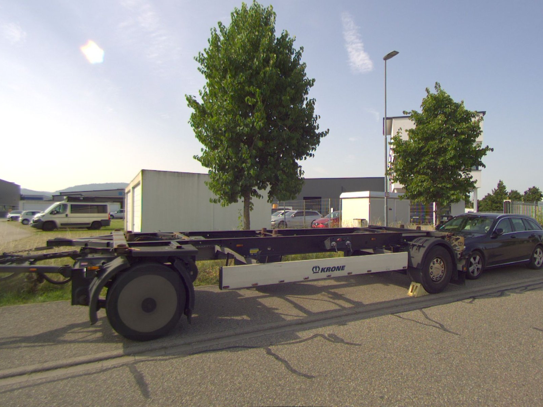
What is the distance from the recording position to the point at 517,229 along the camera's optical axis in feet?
27.4

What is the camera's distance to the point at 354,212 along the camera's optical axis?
55.5ft

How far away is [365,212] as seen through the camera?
16234mm

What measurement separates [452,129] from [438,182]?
222 centimetres

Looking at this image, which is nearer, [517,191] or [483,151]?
[483,151]

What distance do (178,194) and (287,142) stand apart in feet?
27.9

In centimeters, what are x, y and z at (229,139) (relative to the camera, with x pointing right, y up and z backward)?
(-94, 138, -758)

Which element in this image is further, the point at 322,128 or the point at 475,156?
the point at 475,156

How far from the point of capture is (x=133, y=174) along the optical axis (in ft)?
54.4

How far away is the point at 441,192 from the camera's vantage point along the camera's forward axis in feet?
34.4

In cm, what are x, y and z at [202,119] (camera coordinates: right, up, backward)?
(-151, 178, -750)

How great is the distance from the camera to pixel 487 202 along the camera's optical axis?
64.1 metres

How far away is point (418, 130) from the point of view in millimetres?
10943

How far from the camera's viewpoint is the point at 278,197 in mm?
7498

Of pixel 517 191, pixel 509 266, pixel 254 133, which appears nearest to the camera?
pixel 254 133

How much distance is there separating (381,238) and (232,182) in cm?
343

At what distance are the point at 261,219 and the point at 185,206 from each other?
12.2 feet

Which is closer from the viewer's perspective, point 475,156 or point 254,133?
point 254,133

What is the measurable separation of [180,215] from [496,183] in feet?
226

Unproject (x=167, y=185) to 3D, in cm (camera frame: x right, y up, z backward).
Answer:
(-445, 74, -1462)

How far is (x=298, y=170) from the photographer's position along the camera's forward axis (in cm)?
900

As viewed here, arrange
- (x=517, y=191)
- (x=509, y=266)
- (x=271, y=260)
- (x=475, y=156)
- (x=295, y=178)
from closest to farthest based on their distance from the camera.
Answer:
1. (x=271, y=260)
2. (x=295, y=178)
3. (x=509, y=266)
4. (x=475, y=156)
5. (x=517, y=191)

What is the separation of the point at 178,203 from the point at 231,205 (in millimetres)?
2428
